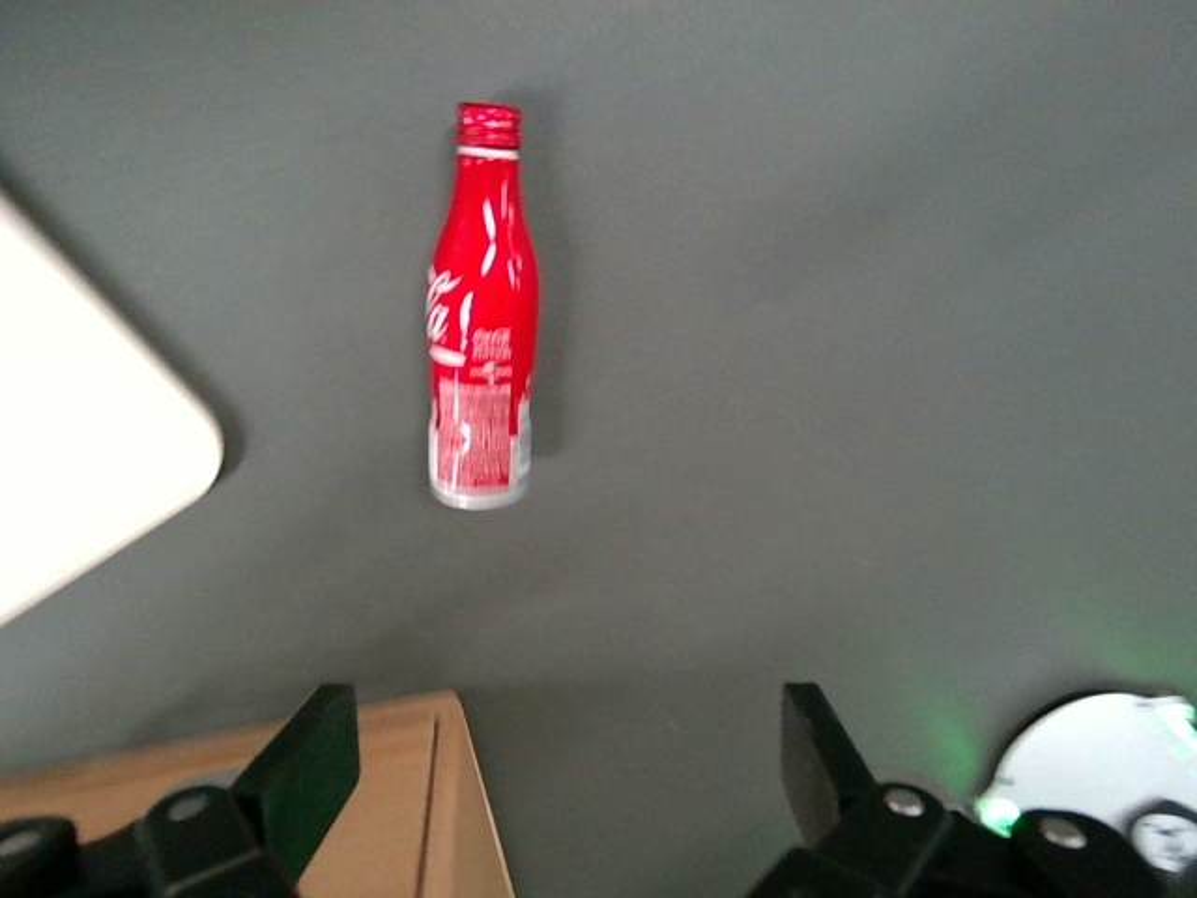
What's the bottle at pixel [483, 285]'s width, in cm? 5.0 centimetres
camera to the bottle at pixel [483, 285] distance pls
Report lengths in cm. 31.8 centimetres
